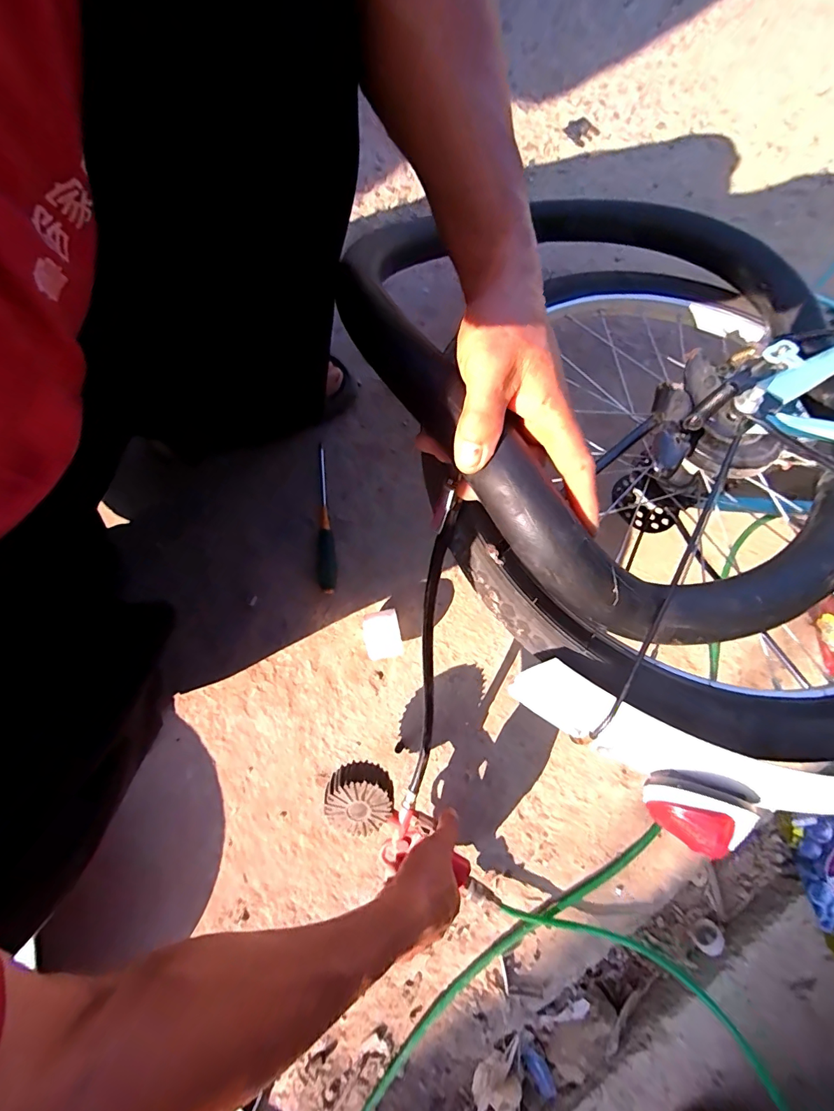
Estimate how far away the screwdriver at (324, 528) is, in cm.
60.2
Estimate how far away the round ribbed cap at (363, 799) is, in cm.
46.6
